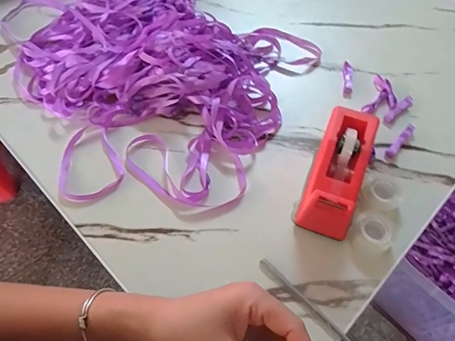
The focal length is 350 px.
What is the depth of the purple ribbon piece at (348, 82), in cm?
55.3
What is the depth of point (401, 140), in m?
0.485
